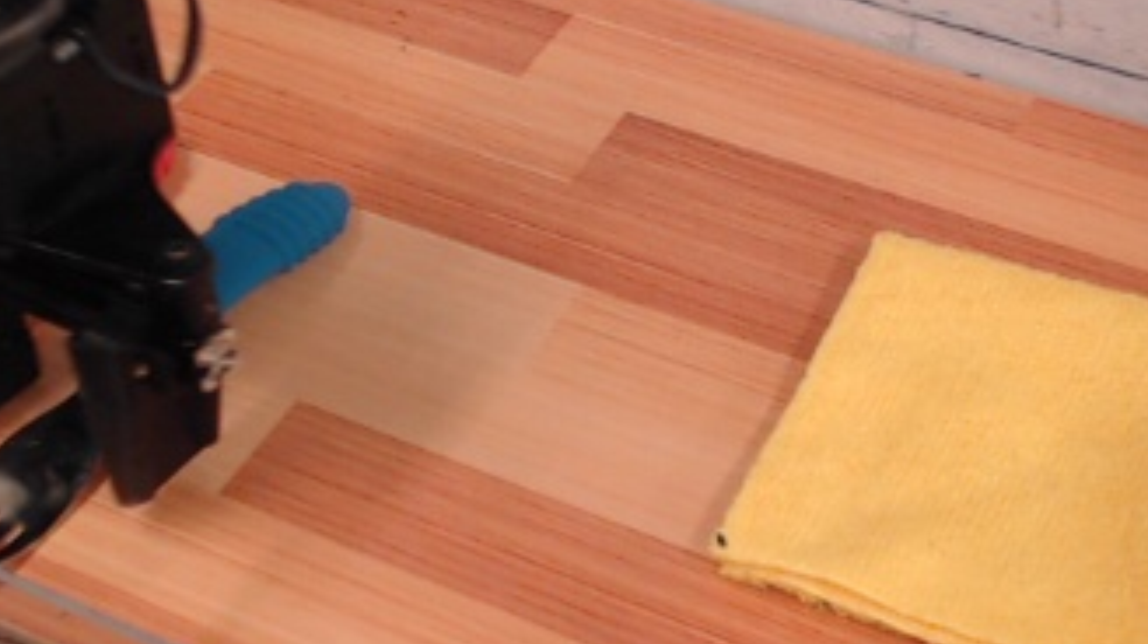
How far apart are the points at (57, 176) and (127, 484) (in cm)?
6.8
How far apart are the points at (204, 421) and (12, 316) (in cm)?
5.8
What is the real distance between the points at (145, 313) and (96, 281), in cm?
2.2
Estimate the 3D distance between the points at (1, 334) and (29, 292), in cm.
4.7
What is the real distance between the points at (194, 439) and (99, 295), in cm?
4.4
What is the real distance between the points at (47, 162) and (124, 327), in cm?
3.5
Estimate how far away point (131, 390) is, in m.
0.42
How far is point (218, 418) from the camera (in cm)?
45.0
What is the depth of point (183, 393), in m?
0.45
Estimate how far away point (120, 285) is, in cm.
41.5
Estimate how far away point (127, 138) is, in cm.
42.8
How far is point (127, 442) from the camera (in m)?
0.43
